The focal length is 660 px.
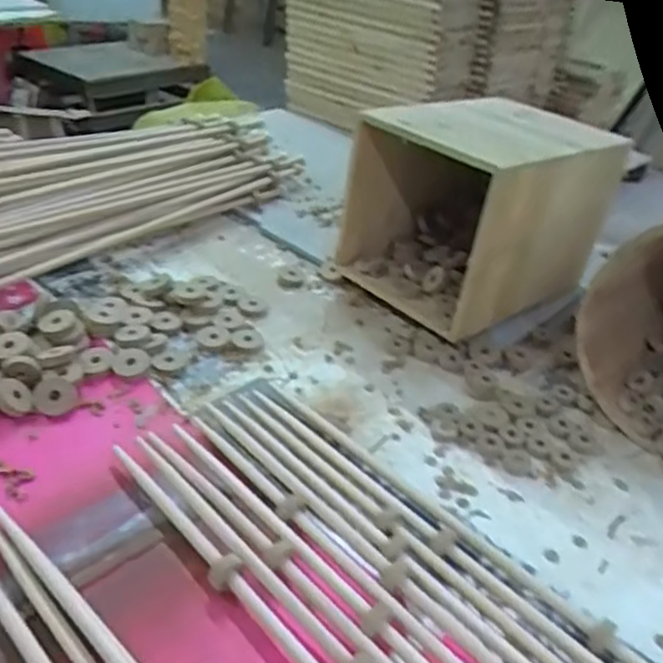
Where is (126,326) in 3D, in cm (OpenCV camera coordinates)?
(-21.2, -0.5, 68.4)

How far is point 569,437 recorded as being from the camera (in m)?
0.626

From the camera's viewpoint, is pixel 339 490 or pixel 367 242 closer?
pixel 339 490

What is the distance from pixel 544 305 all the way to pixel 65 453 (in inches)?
21.83

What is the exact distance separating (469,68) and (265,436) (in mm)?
971

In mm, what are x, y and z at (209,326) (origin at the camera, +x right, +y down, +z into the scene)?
(-133, -5, 719)

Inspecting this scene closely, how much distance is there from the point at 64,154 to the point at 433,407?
599mm

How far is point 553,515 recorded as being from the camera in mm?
550

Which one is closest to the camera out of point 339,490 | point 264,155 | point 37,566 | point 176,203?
point 37,566

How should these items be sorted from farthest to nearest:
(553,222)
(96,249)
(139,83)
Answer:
(139,83)
(96,249)
(553,222)

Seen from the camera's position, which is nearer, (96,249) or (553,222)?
(553,222)

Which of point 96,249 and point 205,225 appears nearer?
point 96,249

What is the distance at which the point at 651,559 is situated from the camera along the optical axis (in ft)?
1.713

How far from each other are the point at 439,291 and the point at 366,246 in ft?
0.416

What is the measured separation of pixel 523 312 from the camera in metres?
0.778

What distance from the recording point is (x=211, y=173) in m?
0.952

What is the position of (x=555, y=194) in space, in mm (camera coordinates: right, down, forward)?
(229, -141, 676)

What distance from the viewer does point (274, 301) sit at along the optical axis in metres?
0.781

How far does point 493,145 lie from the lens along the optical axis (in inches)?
27.57

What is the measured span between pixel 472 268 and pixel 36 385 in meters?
0.430

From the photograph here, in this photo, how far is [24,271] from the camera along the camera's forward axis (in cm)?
73.3

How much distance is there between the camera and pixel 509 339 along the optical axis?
76.1 centimetres

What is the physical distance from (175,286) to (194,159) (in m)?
0.286
